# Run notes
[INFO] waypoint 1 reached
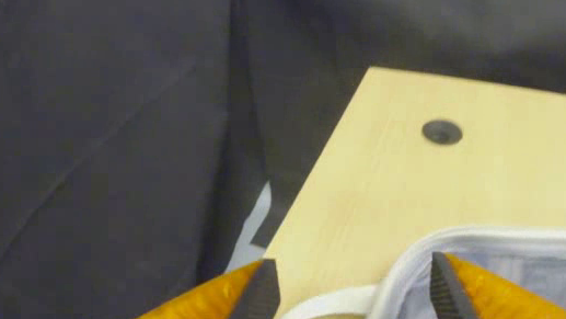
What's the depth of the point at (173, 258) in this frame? Roughly 867 millimeters.
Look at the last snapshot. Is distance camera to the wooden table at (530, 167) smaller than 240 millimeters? no
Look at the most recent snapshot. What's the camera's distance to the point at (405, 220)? Depth: 373 millimeters.
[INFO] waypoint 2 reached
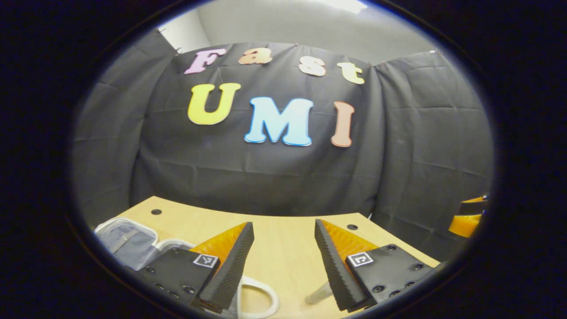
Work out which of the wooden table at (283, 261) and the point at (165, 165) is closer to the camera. Pretty sure it's the wooden table at (283, 261).
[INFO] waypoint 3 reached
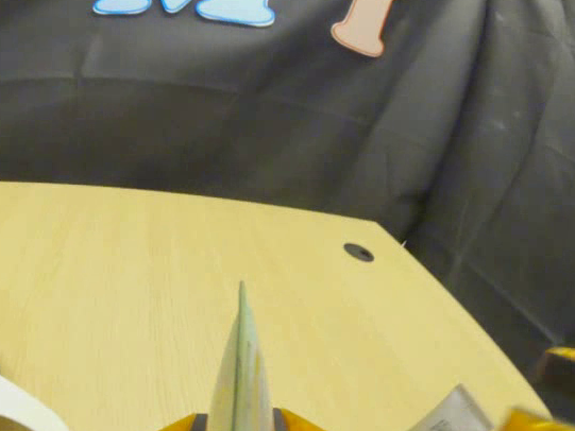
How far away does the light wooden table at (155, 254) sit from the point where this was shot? About 372 millimeters.
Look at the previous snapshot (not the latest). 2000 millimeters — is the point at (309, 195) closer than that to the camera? yes
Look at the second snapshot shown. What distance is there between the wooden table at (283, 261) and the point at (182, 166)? I get 837 millimeters.
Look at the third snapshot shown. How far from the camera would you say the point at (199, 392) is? Close to 212 millimeters.
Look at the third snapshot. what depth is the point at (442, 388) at It's 292 millimeters away.
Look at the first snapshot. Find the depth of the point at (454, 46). That's 660 millimeters.
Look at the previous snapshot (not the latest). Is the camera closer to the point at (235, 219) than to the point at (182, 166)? yes
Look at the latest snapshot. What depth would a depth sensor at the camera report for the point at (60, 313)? 231 millimeters or so.
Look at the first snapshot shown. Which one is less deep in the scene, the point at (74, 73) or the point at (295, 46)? The point at (74, 73).
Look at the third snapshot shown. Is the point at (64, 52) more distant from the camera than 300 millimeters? yes
